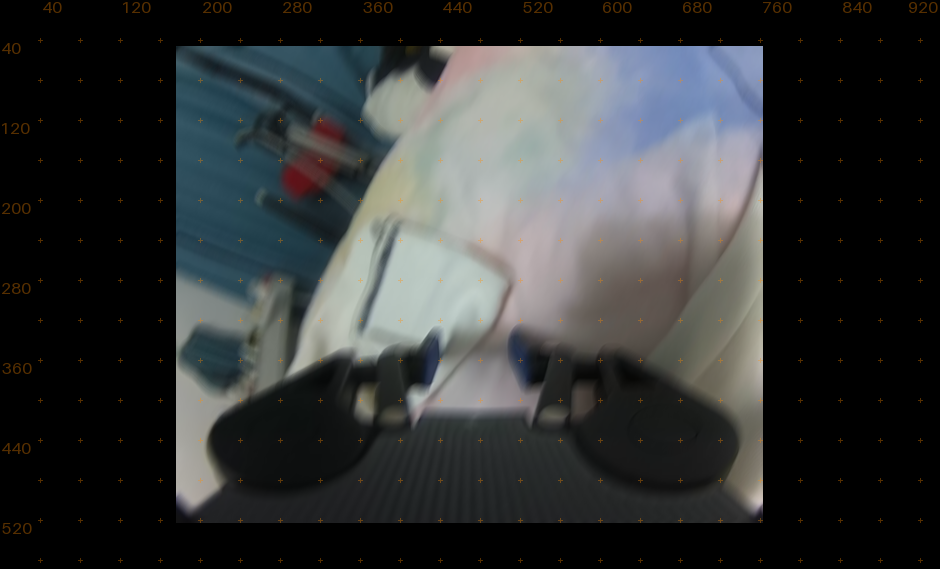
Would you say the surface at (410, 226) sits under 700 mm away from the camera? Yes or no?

Yes

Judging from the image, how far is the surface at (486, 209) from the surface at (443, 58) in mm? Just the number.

776

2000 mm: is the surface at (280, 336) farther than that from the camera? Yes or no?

No

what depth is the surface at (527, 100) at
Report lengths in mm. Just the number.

184

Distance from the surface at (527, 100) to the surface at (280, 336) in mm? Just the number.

1574

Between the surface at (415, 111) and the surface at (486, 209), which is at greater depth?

surface at (415, 111)

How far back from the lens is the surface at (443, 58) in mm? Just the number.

641

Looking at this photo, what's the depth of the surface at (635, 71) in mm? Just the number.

119

